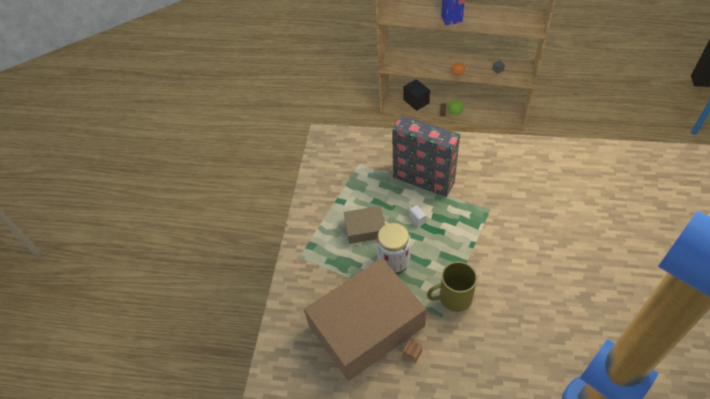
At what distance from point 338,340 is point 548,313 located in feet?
1.654

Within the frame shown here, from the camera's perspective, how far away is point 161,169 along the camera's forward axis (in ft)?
9.167

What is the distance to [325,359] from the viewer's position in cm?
132.0

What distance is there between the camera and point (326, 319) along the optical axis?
4.190 feet

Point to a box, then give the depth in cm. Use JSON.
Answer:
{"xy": [425, 155], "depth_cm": 148.2}

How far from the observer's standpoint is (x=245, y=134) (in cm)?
290.1

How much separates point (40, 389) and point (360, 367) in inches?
60.41

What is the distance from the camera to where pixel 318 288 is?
143.2 centimetres

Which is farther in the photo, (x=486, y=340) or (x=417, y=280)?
(x=417, y=280)

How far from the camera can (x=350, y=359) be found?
3.995 feet

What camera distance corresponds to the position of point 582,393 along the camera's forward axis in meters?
1.158

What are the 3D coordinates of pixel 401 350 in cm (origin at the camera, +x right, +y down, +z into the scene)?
(10.7, 34.7, 132.1)

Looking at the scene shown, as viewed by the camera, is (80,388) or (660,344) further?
(80,388)

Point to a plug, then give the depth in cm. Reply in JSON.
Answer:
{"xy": [417, 215], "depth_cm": 149.9}

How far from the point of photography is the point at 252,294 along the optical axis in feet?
7.707

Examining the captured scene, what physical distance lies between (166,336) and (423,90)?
164.1cm

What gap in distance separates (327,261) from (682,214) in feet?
3.044

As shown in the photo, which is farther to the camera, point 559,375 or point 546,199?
point 546,199

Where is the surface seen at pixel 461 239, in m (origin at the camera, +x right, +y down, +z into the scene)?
(0.276, 0.104, 1.488)
